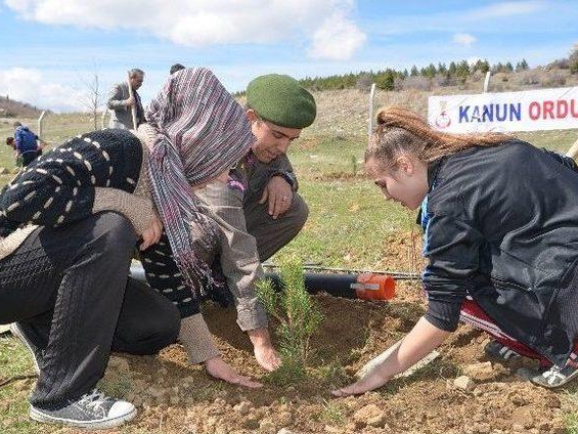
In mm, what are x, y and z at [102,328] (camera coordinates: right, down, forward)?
(-661, 394, 2423)

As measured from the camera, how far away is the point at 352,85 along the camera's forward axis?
40.2m

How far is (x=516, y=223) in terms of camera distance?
2.52 metres

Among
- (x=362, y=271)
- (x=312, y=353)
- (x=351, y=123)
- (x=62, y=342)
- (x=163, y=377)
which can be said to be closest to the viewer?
(x=62, y=342)

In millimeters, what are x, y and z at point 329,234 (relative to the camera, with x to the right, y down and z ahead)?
(405, 177, 6713)

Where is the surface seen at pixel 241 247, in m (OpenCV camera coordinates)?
(-0.23, 0.15, 3.30)

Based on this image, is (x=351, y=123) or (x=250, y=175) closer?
(x=250, y=175)

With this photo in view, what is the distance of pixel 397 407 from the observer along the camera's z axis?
101 inches

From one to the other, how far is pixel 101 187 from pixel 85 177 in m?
0.07

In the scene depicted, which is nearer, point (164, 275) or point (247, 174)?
point (164, 275)

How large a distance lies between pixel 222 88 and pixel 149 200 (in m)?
0.52

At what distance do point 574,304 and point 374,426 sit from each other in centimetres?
88

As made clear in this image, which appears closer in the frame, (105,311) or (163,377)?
(105,311)

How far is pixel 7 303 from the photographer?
246 centimetres

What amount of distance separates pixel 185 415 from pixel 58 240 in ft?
2.57

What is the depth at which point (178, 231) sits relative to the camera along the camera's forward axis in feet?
8.53

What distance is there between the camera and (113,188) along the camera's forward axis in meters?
2.45

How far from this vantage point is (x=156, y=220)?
2594 mm

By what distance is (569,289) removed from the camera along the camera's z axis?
2.52 metres

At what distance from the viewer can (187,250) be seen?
263cm

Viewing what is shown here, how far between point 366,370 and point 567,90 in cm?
1317

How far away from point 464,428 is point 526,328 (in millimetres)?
482

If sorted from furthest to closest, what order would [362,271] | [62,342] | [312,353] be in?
1. [362,271]
2. [312,353]
3. [62,342]
